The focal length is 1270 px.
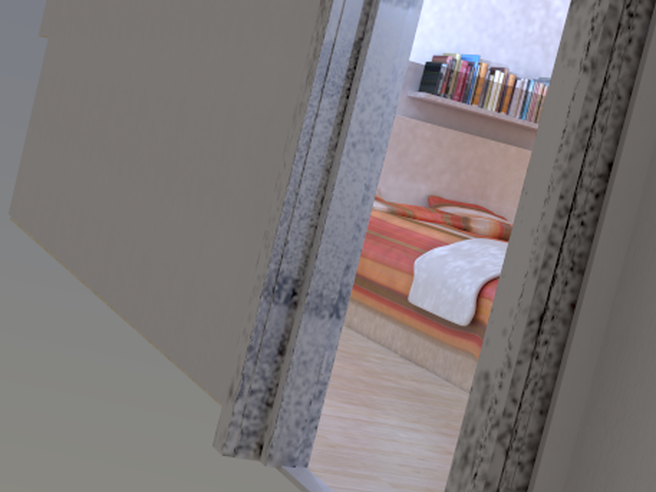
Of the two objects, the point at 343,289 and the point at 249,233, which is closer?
the point at 343,289

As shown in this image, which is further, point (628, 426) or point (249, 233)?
point (249, 233)

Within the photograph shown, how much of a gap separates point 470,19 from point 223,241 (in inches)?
165

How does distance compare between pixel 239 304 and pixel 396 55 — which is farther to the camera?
pixel 239 304

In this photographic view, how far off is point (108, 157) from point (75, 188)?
462 mm

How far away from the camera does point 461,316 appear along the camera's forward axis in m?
4.35

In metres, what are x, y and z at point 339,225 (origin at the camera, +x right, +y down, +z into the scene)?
(0.02, -0.04, 2.68)

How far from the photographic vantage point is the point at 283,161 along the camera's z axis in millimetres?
2709

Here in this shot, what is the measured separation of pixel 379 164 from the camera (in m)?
2.71

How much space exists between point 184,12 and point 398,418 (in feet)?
5.22

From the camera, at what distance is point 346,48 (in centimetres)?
266

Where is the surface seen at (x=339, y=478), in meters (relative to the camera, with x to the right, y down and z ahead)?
(0.02, 0.50, 2.73)

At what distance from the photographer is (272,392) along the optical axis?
107 inches

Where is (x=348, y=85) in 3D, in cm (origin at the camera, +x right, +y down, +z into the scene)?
(4, -34, 267)

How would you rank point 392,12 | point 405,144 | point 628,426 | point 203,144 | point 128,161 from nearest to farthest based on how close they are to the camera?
point 628,426
point 392,12
point 203,144
point 128,161
point 405,144

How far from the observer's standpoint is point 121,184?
180 inches

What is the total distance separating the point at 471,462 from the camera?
5.98ft

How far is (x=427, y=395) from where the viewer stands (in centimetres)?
410

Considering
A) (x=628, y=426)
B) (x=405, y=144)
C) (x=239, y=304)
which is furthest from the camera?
(x=405, y=144)

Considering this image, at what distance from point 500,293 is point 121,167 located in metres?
2.97

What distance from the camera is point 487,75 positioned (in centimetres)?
720

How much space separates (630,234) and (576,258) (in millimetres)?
87

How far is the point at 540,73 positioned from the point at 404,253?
2.95m
